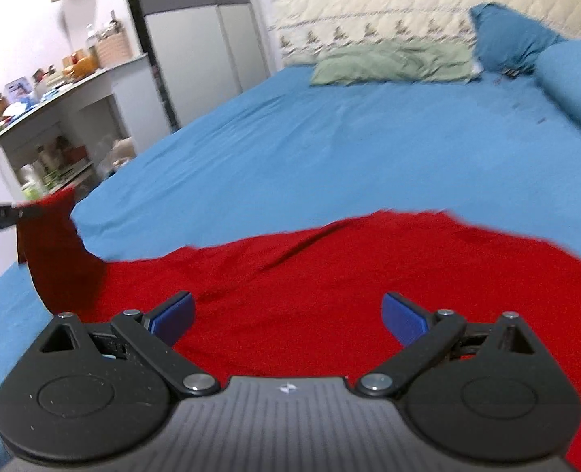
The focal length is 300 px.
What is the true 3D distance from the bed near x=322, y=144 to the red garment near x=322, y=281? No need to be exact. 383 mm.
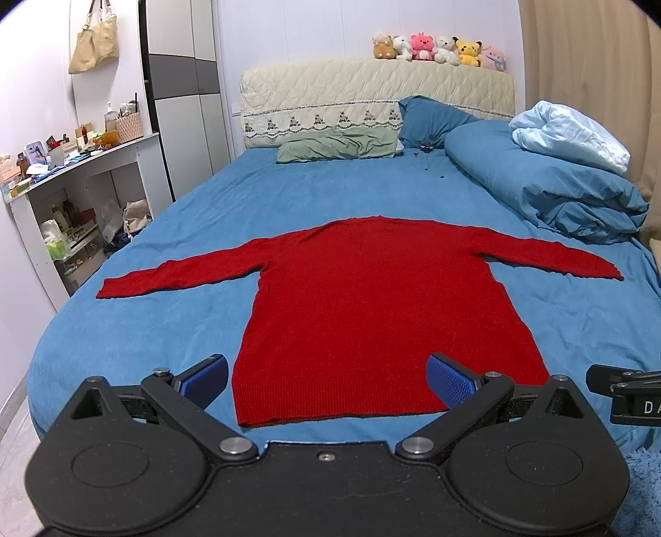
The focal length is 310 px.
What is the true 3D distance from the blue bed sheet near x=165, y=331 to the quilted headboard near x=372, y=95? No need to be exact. 1708 mm.
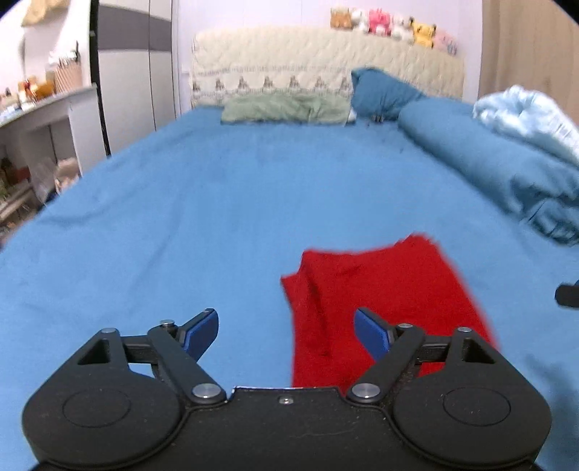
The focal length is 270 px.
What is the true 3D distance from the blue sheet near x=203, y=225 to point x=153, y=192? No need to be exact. 197 mm.
